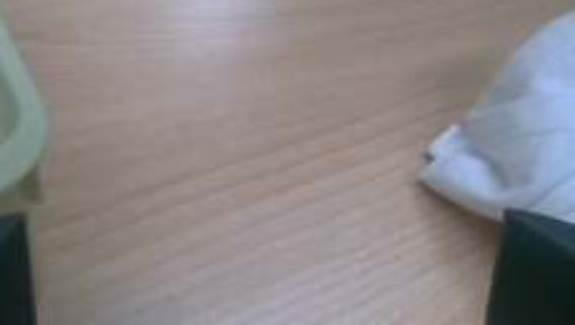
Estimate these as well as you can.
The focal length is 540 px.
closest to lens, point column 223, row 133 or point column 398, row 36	Point column 223, row 133.
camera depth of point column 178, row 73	258mm.
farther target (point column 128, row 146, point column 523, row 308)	Point column 128, row 146.
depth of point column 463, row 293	220mm.
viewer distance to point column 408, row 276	218mm.
